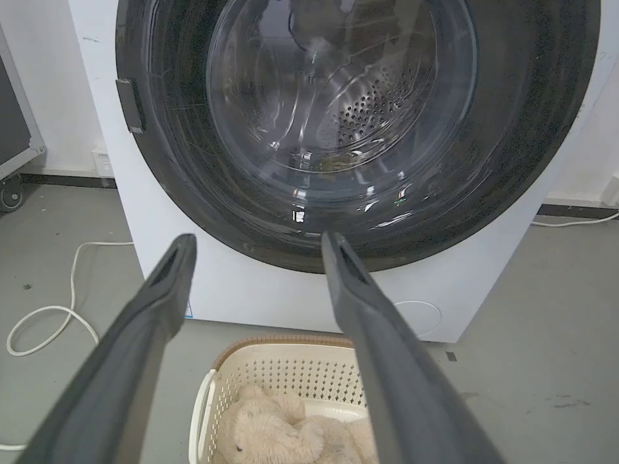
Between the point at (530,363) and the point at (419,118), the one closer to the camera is the point at (419,118).
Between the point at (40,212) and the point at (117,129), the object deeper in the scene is the point at (40,212).
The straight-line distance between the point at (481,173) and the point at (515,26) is 5.8 inches.
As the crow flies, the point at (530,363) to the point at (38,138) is 58.8 inches.
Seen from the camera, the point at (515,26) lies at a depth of 12.2 inches.
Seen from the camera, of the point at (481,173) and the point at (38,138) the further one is the point at (38,138).
